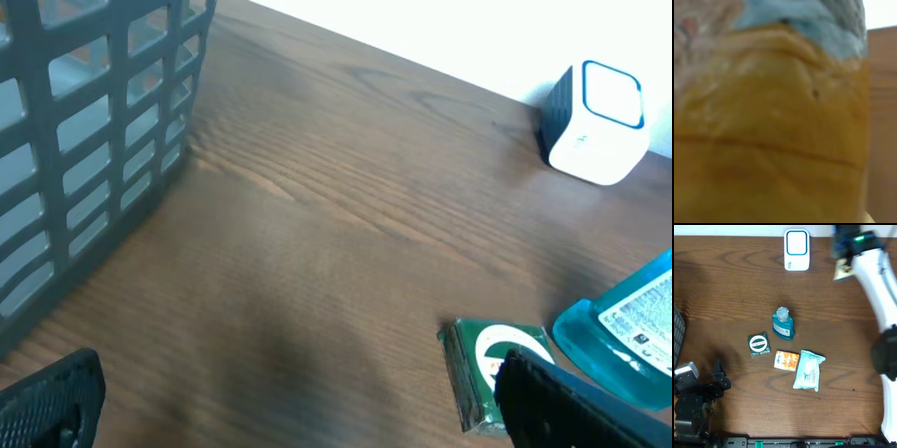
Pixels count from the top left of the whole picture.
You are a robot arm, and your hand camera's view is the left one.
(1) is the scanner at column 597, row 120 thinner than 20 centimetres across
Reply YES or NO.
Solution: YES.
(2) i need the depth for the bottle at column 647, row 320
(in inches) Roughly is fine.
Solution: Approximately 9 inches.
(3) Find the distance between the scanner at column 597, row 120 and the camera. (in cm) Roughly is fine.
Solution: Approximately 42 centimetres.
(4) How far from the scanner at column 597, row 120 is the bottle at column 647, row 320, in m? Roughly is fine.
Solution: Approximately 0.27 metres.
